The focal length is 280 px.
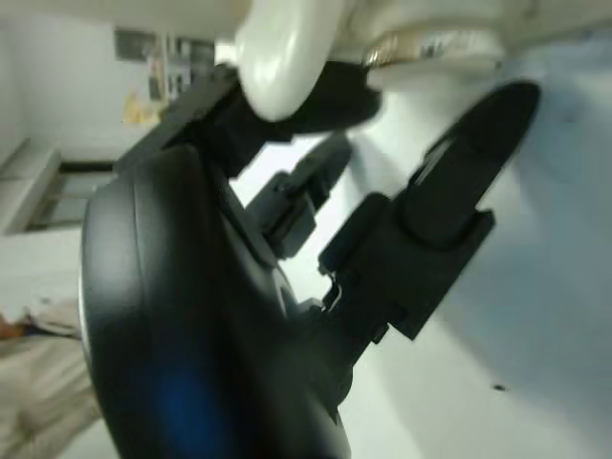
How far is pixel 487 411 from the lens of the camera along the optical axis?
0.101 meters

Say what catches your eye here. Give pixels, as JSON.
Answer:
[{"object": "white lever knob", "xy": [284, 54]}]
